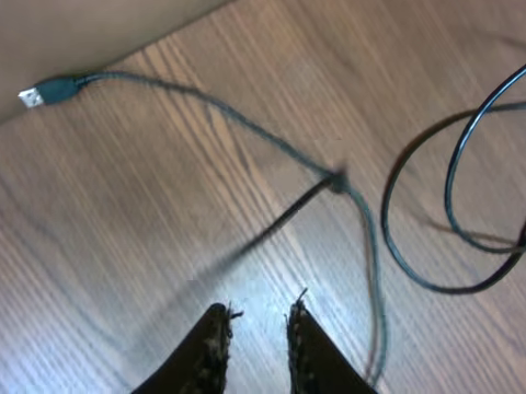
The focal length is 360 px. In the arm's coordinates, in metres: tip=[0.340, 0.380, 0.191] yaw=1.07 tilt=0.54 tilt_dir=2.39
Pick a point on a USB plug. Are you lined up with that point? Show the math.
USB plug: at (37, 95)
Going straight down, the gripper lands at: (226, 255)
Offset right in the picture ≈ -0.145 m
Offset up in the picture ≈ 0.120 m
Picture right, in the arm's axes = (cos(yaw), sin(yaw)) = (cos(1.07), sin(1.07)) = (0.480, 0.877)
Picture up, in the arm's axes = (-sin(yaw), cos(yaw)) = (-0.877, 0.480)
Move = offset right * picture right + offset up * picture up = -0.145 * (0.480, 0.877) + 0.120 * (-0.877, 0.480) = (-0.175, -0.070) m
New position = tip + move = (0.340, 0.380) + (-0.175, -0.070) = (0.165, 0.310) m
Length of the move = sqrt((-0.175)^2 + (-0.070)^2) = 0.188 m
Lined up (within 0.02 m)? 0.188 >= 0.02, so no
